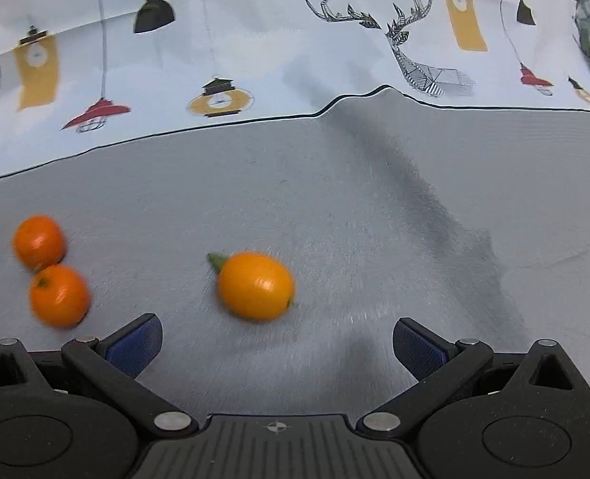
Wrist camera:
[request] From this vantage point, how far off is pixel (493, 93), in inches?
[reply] about 14.8 inches
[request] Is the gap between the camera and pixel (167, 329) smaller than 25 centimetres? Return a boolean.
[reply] true
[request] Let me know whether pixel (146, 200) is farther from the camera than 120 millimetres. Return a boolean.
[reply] true
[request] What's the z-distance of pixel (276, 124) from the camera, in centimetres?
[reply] about 30.1 centimetres
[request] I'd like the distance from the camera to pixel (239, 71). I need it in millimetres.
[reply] about 361 millimetres
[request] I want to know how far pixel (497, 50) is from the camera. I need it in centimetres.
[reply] about 42.3 centimetres
